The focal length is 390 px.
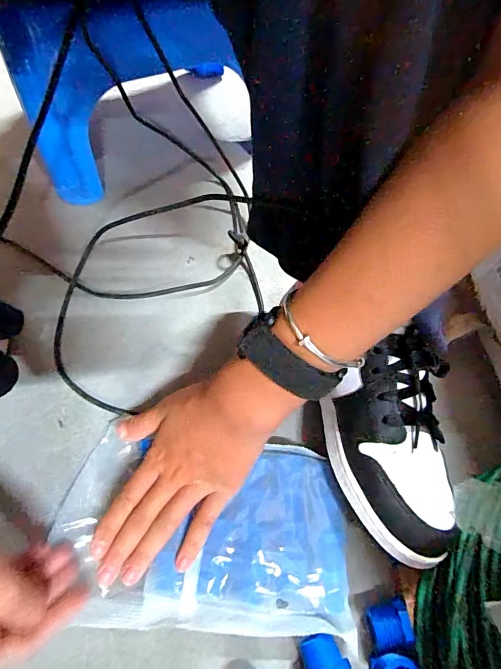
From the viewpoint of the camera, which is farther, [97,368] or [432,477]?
[97,368]

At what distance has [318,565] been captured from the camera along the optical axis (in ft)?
0.931

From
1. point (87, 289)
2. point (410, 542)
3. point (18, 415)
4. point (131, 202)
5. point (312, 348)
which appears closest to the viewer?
point (312, 348)

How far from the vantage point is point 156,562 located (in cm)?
27.8

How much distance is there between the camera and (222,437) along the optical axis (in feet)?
0.848

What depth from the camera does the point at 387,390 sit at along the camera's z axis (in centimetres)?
28.0

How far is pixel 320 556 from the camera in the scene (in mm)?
287

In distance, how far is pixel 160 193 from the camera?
0.539 m

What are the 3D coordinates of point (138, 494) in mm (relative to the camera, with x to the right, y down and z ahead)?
(-82, 118, 285)

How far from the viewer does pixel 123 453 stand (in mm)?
345

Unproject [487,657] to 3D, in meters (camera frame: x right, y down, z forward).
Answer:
(0.142, 0.193, 0.232)

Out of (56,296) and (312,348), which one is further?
(56,296)

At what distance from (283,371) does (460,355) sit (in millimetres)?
266

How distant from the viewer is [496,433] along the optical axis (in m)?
0.362

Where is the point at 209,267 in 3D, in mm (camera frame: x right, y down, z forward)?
(-48, -77, 446)

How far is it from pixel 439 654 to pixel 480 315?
0.279 meters

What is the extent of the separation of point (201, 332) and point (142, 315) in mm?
66

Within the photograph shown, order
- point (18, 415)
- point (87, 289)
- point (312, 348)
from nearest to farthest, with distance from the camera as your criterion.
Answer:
point (312, 348) < point (18, 415) < point (87, 289)

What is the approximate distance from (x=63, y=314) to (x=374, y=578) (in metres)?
0.371

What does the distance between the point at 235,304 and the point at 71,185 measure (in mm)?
256

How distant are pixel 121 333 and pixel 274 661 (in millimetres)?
303

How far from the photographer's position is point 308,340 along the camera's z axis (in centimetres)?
20.8

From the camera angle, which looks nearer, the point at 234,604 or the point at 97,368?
the point at 234,604
